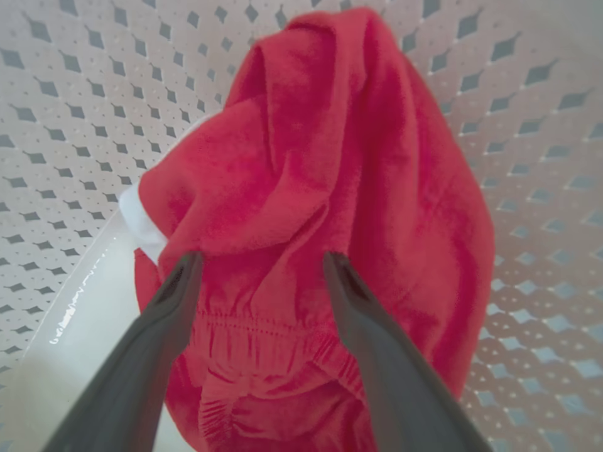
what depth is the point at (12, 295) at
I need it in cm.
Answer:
Around 14.1 centimetres.
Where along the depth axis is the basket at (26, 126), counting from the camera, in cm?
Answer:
Around 10.1 centimetres.
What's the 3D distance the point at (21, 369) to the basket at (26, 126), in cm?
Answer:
Around 14.0 centimetres.
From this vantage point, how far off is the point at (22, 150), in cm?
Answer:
Around 10.6 centimetres.
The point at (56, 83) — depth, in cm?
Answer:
Around 10.0 centimetres.
